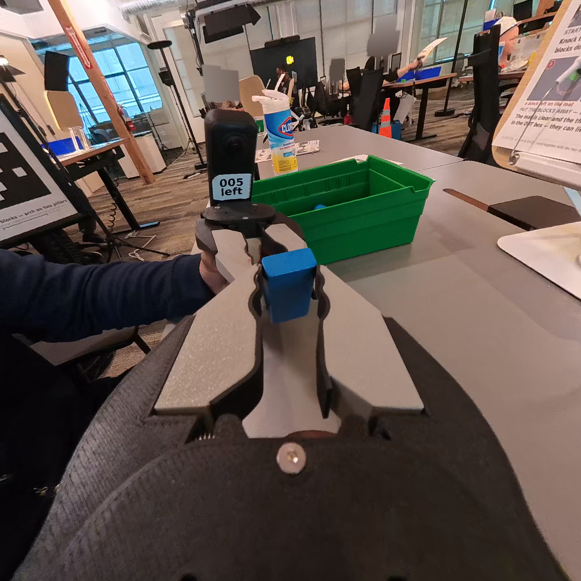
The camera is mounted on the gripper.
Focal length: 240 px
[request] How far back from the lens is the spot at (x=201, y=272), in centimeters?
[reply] 28.9 cm
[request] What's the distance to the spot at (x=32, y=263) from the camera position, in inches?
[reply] 13.0 in
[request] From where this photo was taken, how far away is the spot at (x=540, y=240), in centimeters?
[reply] 35.9 cm
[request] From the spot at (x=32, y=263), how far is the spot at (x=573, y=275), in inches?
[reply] 27.4 in
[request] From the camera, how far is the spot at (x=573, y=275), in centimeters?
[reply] 29.8 cm
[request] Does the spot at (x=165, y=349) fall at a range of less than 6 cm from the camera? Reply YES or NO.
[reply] NO
